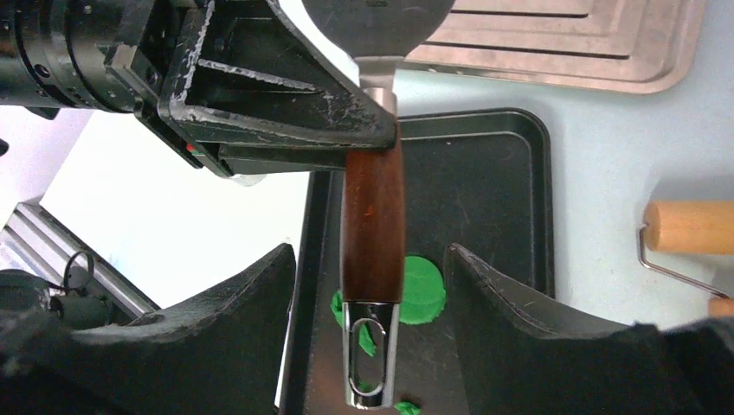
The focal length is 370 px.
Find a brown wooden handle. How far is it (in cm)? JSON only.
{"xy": [689, 228], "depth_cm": 26.7}
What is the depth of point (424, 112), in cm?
40.9
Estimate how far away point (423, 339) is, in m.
0.347
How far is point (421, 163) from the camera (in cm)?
39.5
